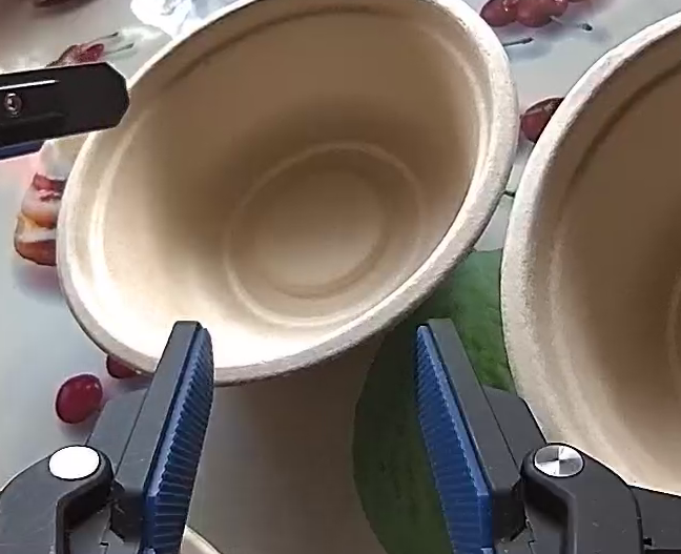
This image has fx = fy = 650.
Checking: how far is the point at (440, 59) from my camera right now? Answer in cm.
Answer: The point at (440, 59) sits about 16.8 cm away.
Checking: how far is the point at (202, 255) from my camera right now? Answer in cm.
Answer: The point at (202, 255) sits about 20.3 cm away.
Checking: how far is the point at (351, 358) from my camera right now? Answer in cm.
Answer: The point at (351, 358) sits about 18.3 cm away.
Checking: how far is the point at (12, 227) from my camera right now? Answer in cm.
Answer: The point at (12, 227) sits about 26.5 cm away.
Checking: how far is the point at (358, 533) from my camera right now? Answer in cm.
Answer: The point at (358, 533) sits about 15.8 cm away.
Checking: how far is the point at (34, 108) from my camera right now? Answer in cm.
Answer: The point at (34, 108) sits about 14.5 cm away.
